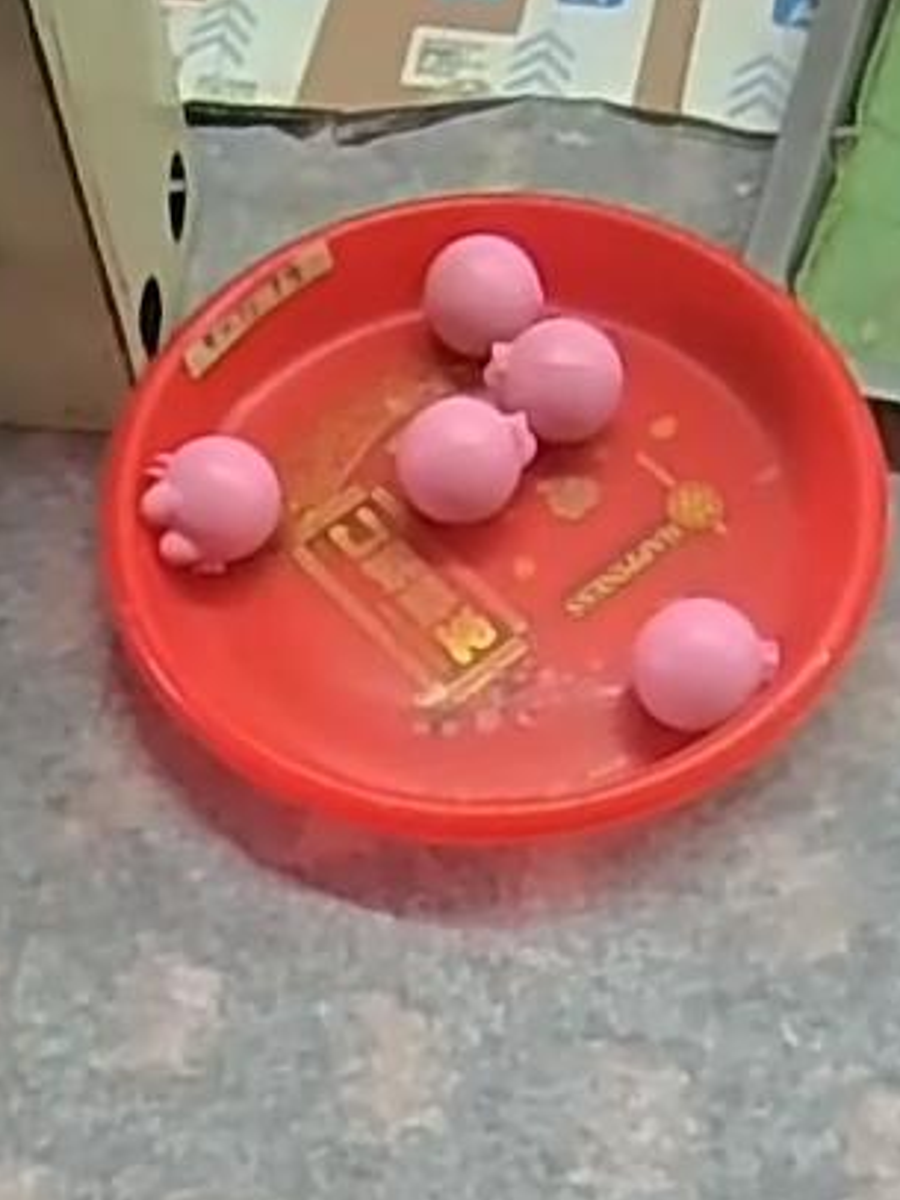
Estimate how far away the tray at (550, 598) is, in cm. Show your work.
Edges: (99, 518), (891, 518)
Actual size ≈ 18.9 cm
Apparent size = 891 − 99 = 792 px
Focal length ≈ 1750 px
Distance = focal length × actual size ÷ apparent size = 1750 × 18.9 ÷ 792 = 41.8 cm
